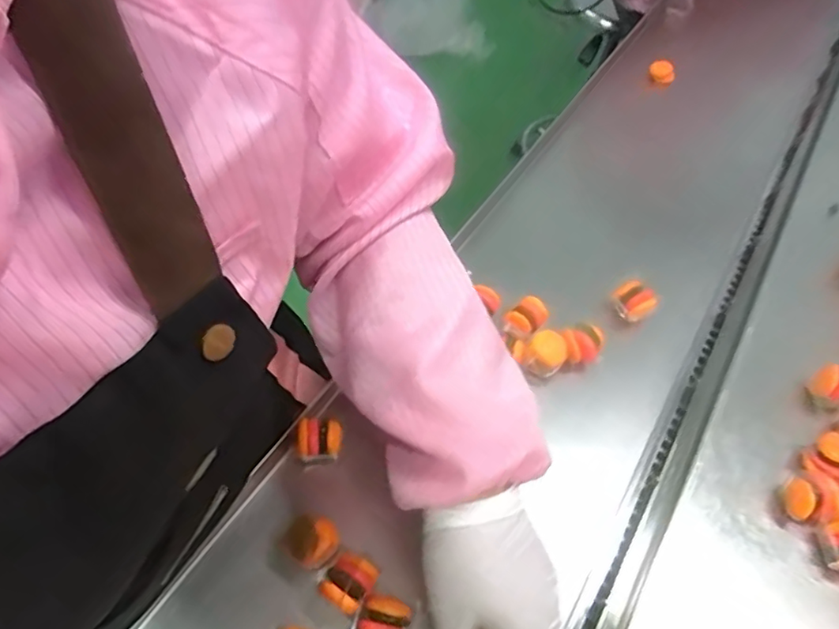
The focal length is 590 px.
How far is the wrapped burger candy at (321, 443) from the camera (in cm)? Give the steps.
Edge pixels: (294, 440), (343, 440)
Actual size ≈ 3.6 cm
Size in the image = 343 - 294 = 49 px
Depth = focal length * actual size / size in the image = 590 * 3.6 / 49 = 43.3 cm
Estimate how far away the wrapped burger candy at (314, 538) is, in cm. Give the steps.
Edge pixels: (283, 541), (339, 541)
Actual size ≈ 3.8 cm
Size in the image = 339 - 283 = 56 px
Depth = focal length * actual size / size in the image = 590 * 3.8 / 56 = 40.0 cm
